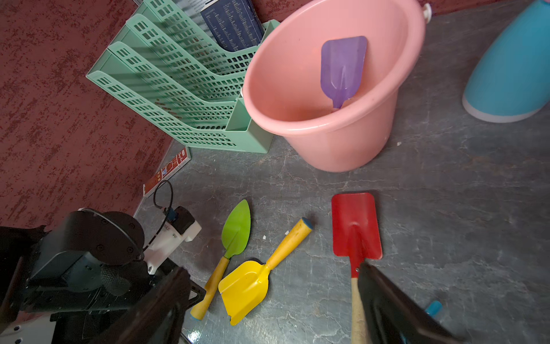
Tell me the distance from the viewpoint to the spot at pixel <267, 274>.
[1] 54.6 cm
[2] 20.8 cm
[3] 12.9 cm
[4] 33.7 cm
4
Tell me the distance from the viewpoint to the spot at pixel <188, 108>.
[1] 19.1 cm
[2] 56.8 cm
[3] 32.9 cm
2
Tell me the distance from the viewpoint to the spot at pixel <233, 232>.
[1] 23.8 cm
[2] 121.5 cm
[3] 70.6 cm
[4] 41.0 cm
4
